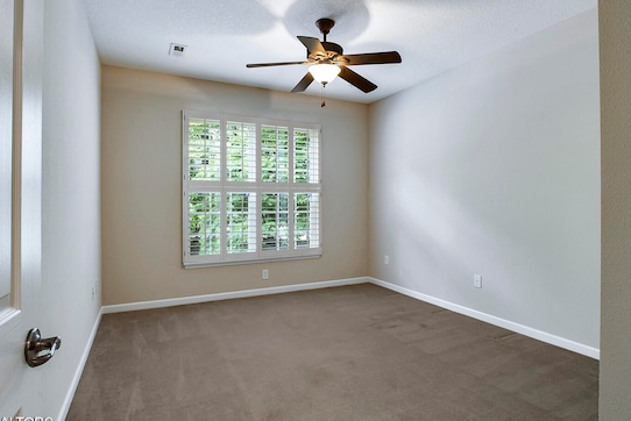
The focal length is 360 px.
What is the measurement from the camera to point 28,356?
751mm

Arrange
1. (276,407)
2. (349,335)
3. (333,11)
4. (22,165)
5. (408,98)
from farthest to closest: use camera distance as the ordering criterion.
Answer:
1. (408,98)
2. (349,335)
3. (333,11)
4. (276,407)
5. (22,165)

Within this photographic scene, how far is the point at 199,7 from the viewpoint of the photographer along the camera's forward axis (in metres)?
2.73

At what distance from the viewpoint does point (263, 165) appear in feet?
15.5

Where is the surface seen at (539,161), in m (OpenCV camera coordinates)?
(2.00, -0.44, 3.16)

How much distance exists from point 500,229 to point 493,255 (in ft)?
0.89

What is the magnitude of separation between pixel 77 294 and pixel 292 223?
2828 mm

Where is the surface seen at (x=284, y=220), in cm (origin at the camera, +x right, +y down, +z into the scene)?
(-42, 13, 491)

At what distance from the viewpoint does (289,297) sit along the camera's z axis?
4651 millimetres

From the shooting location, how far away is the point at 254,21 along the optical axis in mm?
2935

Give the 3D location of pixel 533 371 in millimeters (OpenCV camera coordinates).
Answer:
(1574, 1158, 2614)

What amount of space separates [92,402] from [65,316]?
58 cm

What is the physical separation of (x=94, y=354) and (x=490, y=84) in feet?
14.2

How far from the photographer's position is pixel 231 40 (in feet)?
10.8

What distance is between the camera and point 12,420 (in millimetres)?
692

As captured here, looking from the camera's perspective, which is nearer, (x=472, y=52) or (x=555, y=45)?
(x=555, y=45)

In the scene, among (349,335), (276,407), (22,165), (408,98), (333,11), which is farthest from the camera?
(408,98)

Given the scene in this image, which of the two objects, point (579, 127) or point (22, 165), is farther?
point (579, 127)

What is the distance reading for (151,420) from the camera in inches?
82.0

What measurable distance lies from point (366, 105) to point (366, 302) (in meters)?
2.95

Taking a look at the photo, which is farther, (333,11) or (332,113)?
(332,113)

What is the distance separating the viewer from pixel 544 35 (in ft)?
10.0

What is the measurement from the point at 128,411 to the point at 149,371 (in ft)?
1.64
